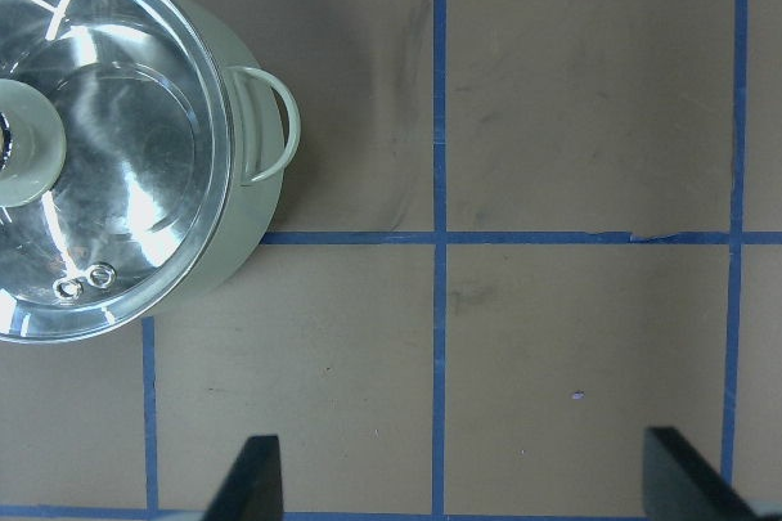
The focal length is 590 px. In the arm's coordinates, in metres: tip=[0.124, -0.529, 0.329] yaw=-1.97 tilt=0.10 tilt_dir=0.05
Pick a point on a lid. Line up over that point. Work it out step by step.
Lid: pixel (115, 127)
Where the gripper would land: (446, 292)
Offset right in the picture ≈ -0.217 m
Offset up in the picture ≈ 0.122 m
Picture right, in the arm's axes = (cos(yaw), sin(yaw)) = (cos(-1.97), sin(-1.97)) = (-0.389, -0.921)
Picture up, in the arm's axes = (-sin(yaw), cos(yaw)) = (0.921, -0.389)
Move = offset right * picture right + offset up * picture up = -0.217 * (-0.389, -0.921) + 0.122 * (0.921, -0.389) = (0.197, 0.152) m
Target = tip + move = (0.124, -0.529) + (0.197, 0.152) = (0.321, -0.377) m
Length of the move = sqrt(0.197^2 + 0.152^2) = 0.249 m
Lined up to begin with (within 0.02 m)? 0.249 >= 0.02, so no
